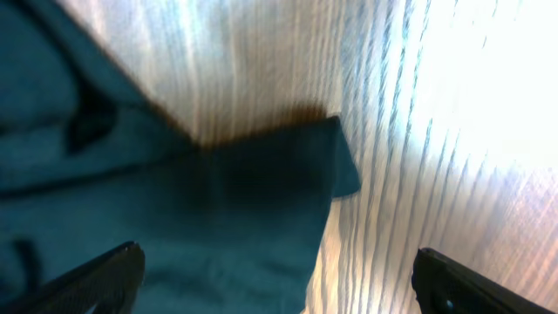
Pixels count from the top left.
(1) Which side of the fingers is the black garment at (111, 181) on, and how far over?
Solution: Left 9.7 centimetres
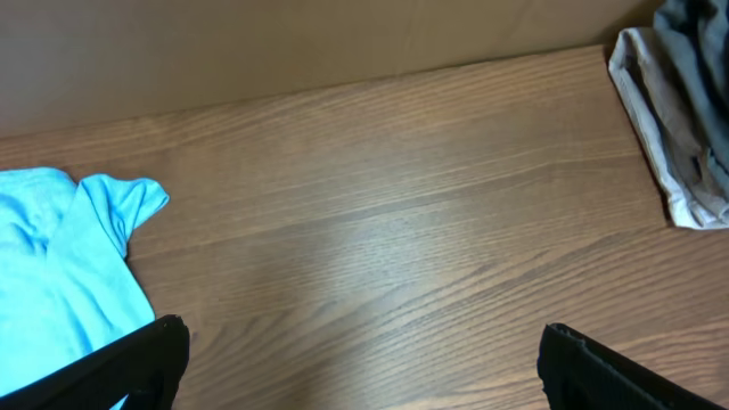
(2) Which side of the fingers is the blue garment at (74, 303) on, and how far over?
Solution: Left 28.7 centimetres
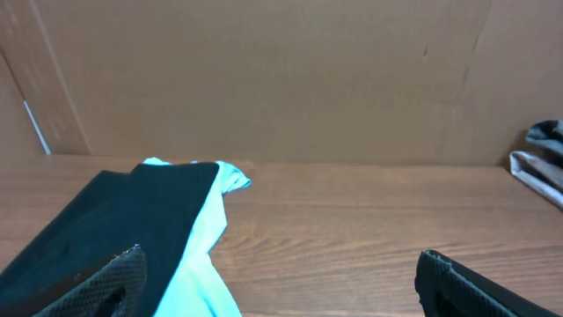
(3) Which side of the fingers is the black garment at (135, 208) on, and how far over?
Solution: Left 23.6 centimetres
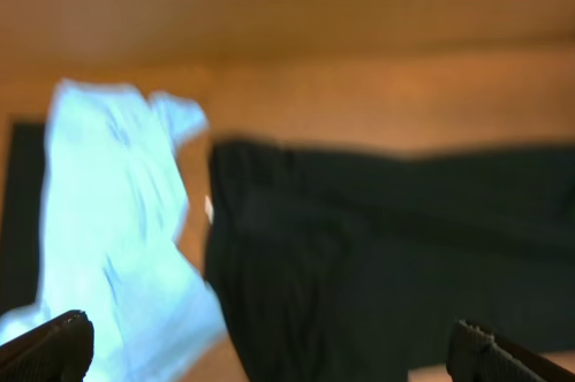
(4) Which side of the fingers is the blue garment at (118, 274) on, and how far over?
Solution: Left 20.2 centimetres
